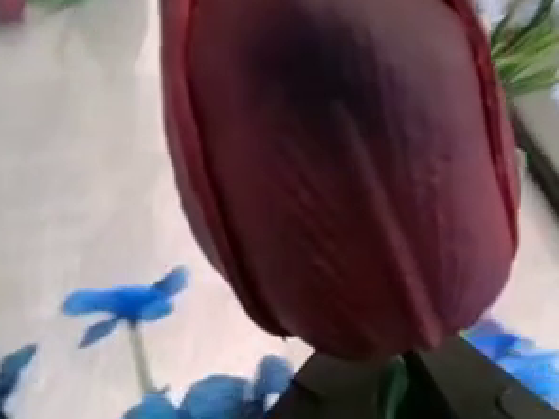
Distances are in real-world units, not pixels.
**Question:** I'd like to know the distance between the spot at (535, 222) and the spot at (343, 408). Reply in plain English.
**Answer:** About 53.7 centimeters.

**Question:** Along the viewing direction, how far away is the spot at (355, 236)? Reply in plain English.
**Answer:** 7.3 centimeters or so.

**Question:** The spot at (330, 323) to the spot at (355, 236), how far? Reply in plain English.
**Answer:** I'd say 1.2 centimeters.

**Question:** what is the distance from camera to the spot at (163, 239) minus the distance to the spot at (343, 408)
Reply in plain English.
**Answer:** Depth difference is 45.3 centimeters.

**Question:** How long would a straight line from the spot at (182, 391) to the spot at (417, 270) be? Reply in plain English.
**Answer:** I'd say 38.5 centimeters.

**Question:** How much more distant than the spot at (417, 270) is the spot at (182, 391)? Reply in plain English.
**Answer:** Close to 35.6 centimeters.

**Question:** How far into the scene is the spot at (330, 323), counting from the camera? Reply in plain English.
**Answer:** About 7.7 centimeters.

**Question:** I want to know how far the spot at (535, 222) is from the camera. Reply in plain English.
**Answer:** Looks like 55.3 centimeters.

